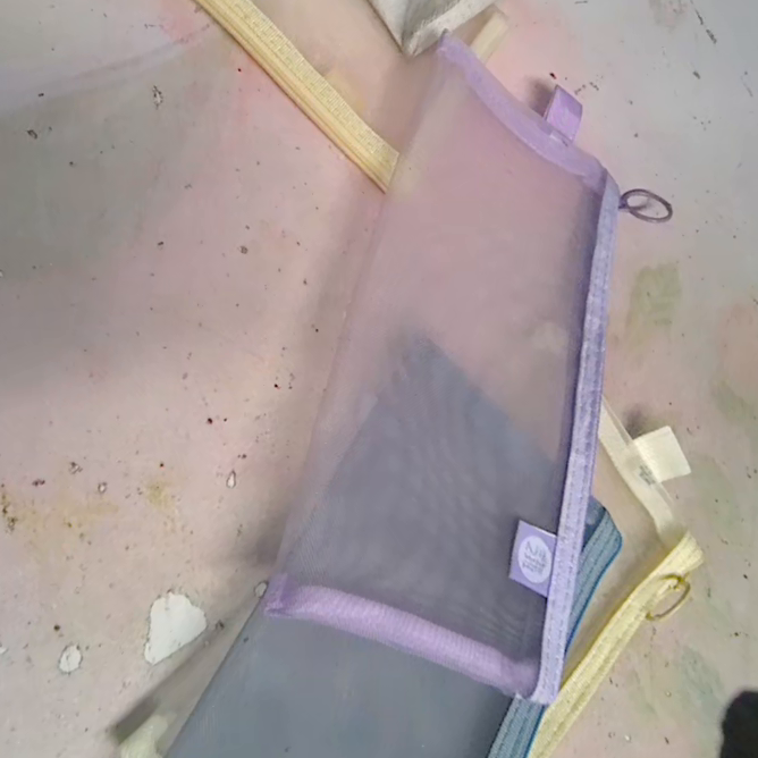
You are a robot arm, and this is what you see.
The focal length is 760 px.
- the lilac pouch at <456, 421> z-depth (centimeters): 31.0
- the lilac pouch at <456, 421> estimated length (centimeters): 23.0
